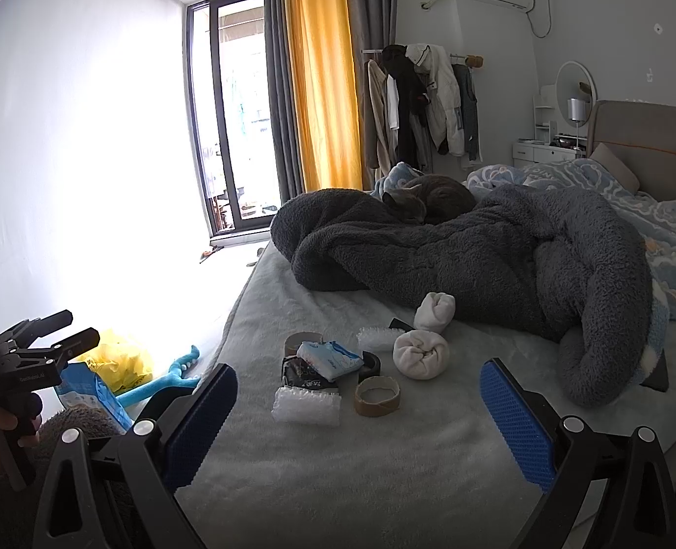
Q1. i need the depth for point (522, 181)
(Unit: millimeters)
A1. ~787 mm

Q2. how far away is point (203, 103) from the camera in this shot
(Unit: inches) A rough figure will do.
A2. ~82 in

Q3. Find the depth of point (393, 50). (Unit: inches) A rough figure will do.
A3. ~63 in

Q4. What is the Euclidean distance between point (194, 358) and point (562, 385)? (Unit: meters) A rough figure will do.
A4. ~1.19 m

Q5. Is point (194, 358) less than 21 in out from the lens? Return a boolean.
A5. false

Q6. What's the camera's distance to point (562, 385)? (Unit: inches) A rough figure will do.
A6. ~10 in

